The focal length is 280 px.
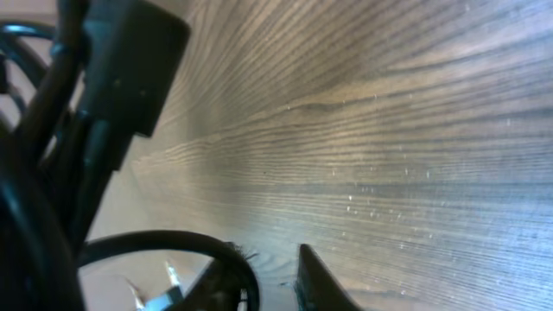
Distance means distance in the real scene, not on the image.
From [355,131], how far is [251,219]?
0.203 m

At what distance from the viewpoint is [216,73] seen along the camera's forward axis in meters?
0.298

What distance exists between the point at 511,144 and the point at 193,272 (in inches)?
26.02

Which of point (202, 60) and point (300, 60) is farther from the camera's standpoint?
point (202, 60)

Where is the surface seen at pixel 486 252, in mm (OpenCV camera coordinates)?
(120, 56, 158)

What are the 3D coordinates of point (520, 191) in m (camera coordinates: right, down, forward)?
(0.121, 0.018, 0.136)

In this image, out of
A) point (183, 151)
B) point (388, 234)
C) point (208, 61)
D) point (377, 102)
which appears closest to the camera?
point (377, 102)

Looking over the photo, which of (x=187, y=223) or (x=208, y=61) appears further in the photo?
(x=187, y=223)

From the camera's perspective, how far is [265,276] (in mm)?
374

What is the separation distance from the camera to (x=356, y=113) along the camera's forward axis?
0.623ft

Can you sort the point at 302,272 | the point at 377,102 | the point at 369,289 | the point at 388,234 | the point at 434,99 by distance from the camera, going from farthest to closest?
the point at 369,289 > the point at 388,234 > the point at 377,102 > the point at 434,99 > the point at 302,272

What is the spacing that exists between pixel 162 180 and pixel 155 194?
0.110m

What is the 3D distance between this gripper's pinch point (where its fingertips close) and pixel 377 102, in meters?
0.124

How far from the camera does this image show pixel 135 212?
81.1 centimetres

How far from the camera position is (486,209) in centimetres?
15.0

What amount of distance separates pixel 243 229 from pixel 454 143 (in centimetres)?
28.3

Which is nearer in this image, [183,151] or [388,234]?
[388,234]

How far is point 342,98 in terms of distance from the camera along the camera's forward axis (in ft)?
0.634

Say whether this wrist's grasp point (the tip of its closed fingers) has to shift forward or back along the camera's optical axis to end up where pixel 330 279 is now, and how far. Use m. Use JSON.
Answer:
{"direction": "back", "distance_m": 0.027}

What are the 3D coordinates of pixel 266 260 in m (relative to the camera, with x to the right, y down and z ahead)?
(-0.010, 0.135, 0.356)

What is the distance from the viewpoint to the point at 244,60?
0.841ft

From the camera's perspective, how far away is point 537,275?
143 mm

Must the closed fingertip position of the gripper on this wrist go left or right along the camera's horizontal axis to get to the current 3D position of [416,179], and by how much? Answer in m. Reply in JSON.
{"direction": "right", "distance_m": 0.089}

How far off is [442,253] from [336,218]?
0.268 ft

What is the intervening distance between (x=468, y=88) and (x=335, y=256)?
0.576 feet

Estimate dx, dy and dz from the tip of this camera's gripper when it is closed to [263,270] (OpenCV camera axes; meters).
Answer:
(-0.015, 0.121, 0.280)

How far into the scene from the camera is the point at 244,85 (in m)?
0.269
